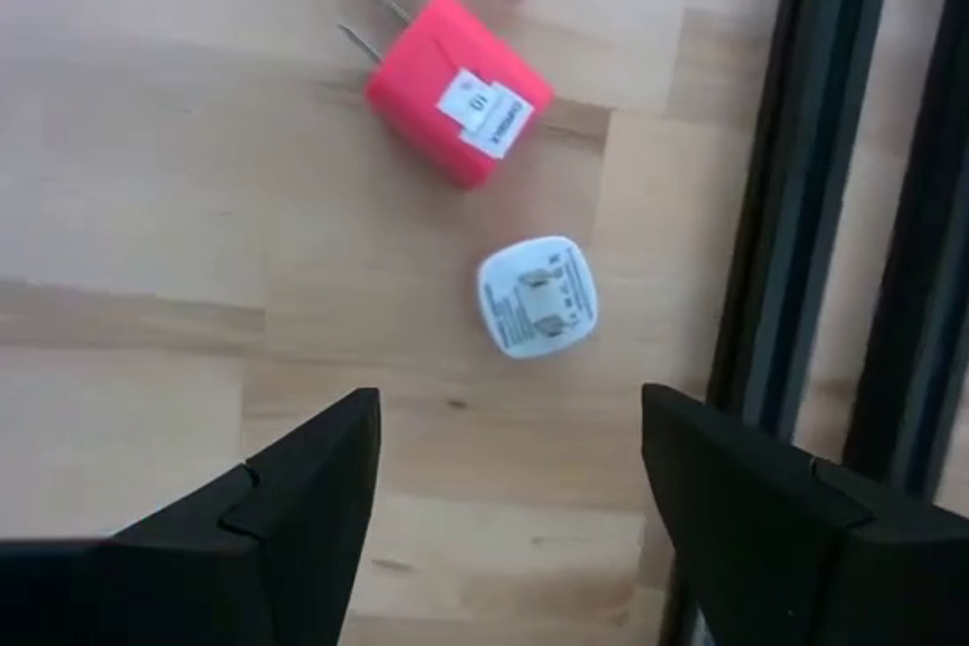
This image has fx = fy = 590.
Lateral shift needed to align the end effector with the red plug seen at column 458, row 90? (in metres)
0.013 metres left
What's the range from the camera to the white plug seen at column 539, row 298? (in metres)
About 0.154 metres
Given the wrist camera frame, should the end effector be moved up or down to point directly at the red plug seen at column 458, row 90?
Up
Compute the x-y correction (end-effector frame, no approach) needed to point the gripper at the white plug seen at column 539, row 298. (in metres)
0.008 metres right, then 0.007 metres up
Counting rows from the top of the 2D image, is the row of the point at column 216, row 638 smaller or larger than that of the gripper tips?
Larger
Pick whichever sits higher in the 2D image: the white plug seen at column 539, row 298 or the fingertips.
The white plug seen at column 539, row 298
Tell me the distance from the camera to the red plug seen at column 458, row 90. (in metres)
About 0.145 metres
